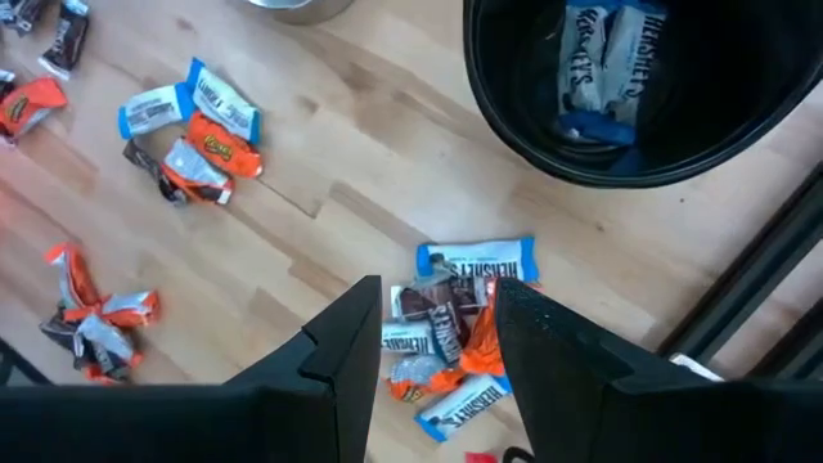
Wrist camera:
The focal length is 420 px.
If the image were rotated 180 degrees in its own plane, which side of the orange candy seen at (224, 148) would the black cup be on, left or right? left
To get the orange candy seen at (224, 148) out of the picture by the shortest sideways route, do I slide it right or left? left
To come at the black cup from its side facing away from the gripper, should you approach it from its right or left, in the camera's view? right
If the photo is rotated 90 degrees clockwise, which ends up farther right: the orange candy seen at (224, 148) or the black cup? the black cup
